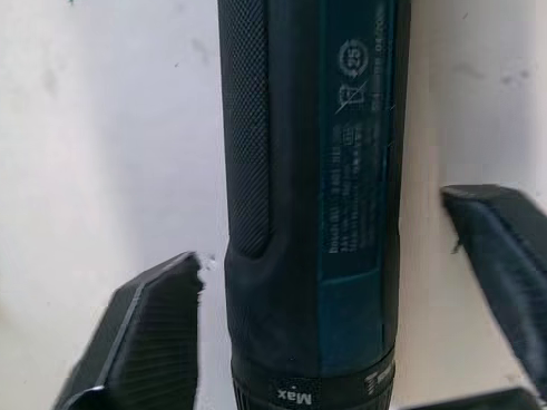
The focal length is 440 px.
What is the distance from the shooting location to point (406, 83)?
83mm

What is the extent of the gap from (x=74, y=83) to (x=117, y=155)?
2.4cm

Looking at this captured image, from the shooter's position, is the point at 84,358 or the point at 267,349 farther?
the point at 267,349

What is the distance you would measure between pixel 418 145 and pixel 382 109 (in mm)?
27

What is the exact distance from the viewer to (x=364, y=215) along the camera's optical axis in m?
0.08

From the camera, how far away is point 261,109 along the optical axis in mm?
79

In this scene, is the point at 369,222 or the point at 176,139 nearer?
the point at 369,222

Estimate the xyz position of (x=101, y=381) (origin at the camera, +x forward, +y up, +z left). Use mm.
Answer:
(64, -26, 25)

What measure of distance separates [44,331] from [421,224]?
148 mm

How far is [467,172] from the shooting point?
0.10 meters

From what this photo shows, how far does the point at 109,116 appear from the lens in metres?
0.12

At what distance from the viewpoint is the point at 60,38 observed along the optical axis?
0.402ft

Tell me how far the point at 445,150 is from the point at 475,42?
2.4 cm

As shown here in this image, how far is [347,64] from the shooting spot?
2.96 inches

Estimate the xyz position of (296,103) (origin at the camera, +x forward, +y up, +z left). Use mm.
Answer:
(76, 18, -4)

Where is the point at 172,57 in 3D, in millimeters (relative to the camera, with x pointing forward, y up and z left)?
(112, 38, 26)

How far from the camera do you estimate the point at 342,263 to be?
0.278 feet

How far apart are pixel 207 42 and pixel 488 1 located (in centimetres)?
6.4

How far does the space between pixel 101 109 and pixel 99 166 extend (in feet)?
0.06

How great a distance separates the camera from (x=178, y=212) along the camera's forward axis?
0.13 meters
